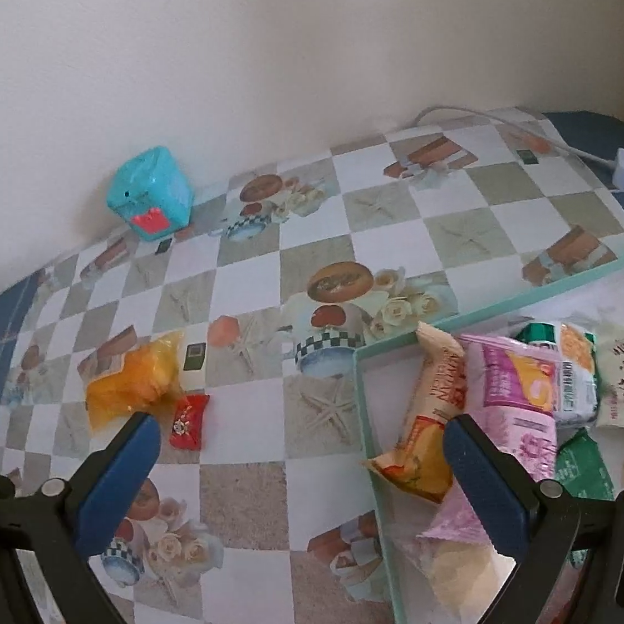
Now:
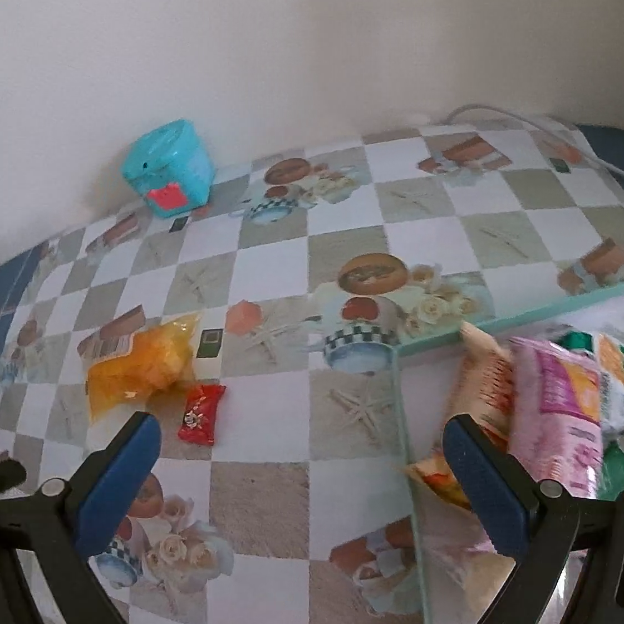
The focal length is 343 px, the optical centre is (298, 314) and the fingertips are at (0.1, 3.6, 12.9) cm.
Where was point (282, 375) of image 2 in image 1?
[259, 383]
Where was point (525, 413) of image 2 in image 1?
[472, 406]
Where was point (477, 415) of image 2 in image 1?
[431, 410]
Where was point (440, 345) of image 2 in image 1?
[400, 345]
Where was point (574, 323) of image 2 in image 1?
[536, 315]
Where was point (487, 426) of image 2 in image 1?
[440, 420]
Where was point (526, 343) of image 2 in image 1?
[474, 340]
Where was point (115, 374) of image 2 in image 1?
[110, 390]
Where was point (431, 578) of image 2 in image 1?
[398, 566]
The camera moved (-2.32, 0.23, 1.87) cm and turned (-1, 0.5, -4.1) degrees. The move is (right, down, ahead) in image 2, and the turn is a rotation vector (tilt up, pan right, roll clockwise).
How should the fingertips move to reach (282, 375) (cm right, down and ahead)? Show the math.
Same point in image 1: (259, 383)
Lens distortion: small
Without the rotation = (259, 383) rotated by (1, -0.5, 4.1) degrees = (251, 374)
Parallax in x = 251 - 282 = -31 px
Pixels from centre = 251 - 298 = -47 px
Depth = (focal length * move right - pixels from centre * move ahead) / parallax = (343 * (-2.32) - (-47) * 1.87) / (-31) = (-795.76 - (-87.89)) / (-31) = -707.87 / (-31) = 22.8 cm
Right of the camera = (x - centre x) * depth / focal length = (282 - 298) * 22.8 / 343 = -1.1 cm
Down from the camera = (y - centre y) * depth / focal length = (375 - 314) * 22.8 / 343 = 4.1 cm
Offset = (right, down, depth) - fingertips = (-1.1, 4.1, 22.8) - (0.1, 3.6, 12.9) = (-1.2, 0.5, 9.9) cm
Between the fingers? no
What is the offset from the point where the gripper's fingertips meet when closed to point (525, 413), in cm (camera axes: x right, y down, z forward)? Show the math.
Same point in image 1: (472, 406)
Lens distortion: too large to triangulate
Estimated depth ≈ 11.9 cm
Right of the camera ≈ 9.7 cm
Down from the camera ≈ 4.2 cm
Offset = (right, down, depth) - fingertips = (9.7, 4.2, 11.9) - (0.1, 3.6, 12.9) = (9.6, 0.6, -1.0) cm
Between the fingers? no
